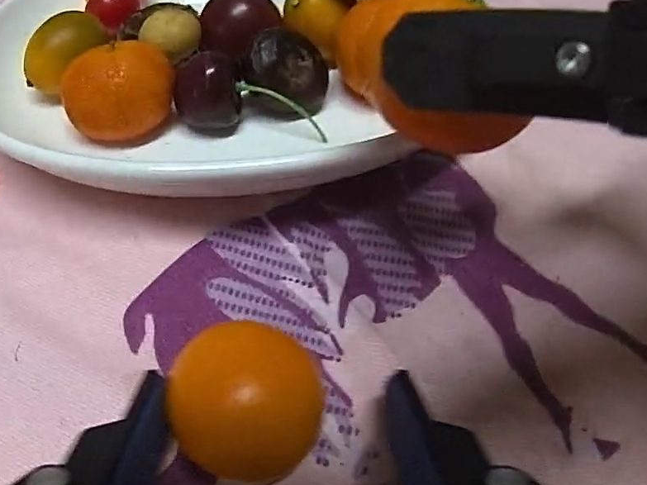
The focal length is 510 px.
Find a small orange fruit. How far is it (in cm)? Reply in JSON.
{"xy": [244, 401], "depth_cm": 10.4}
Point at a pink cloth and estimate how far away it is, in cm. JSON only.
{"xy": [19, 293], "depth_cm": 15.2}
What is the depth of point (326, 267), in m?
0.163
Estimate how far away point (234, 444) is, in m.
0.102
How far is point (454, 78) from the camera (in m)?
0.080
